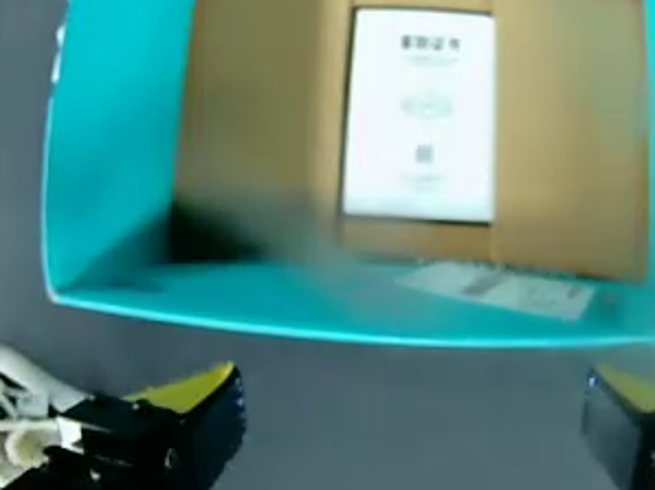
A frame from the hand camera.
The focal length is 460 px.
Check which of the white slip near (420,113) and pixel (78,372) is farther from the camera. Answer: Pixel (78,372).
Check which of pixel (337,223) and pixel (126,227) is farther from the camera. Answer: Pixel (337,223).
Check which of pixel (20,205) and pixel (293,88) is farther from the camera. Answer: Pixel (20,205).
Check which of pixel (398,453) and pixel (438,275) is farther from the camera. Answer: Pixel (398,453).
